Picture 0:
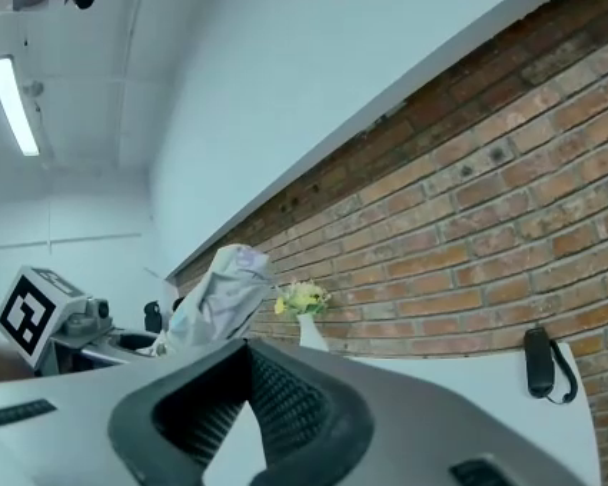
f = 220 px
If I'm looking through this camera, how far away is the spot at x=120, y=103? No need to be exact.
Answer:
132 cm
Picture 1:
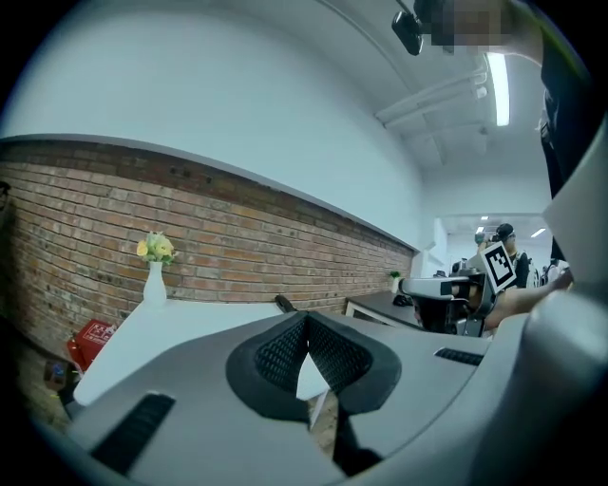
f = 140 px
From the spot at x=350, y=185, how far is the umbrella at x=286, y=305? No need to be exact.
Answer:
89 cm
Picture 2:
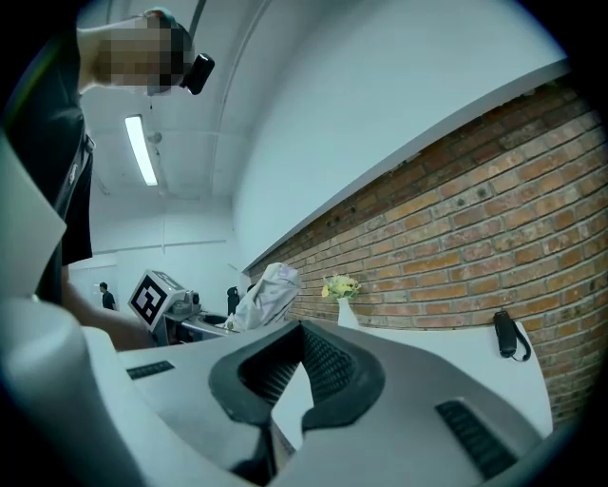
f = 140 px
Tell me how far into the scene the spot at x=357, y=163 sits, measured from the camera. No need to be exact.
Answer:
51 cm
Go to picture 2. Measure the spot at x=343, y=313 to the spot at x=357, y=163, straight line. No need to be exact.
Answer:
67 cm
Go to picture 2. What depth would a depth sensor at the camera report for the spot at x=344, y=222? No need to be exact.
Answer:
75 cm
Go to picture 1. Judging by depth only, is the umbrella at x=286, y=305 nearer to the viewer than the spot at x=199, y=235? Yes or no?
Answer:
no
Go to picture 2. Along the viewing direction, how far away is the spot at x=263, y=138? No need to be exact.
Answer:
124 cm
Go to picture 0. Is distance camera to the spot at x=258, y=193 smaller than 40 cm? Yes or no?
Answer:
no
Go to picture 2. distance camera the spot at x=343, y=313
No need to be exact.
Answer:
65 cm
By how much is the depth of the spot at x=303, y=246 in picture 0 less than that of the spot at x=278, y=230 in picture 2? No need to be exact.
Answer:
25 cm
